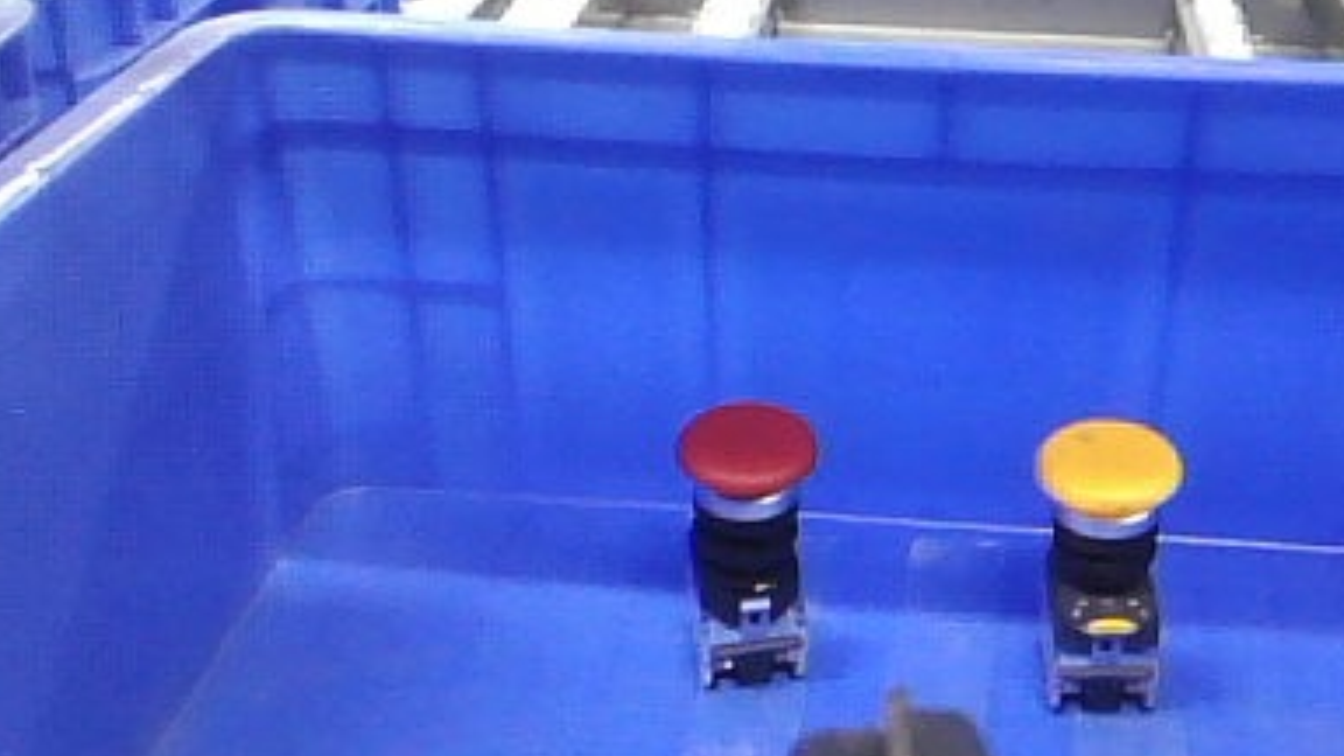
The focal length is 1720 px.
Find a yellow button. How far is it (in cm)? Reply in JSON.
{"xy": [1111, 470], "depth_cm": 45.4}
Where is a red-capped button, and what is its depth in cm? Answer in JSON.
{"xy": [743, 453], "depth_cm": 46.1}
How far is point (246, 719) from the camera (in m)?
0.47
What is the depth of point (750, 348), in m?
0.53
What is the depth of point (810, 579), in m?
0.53
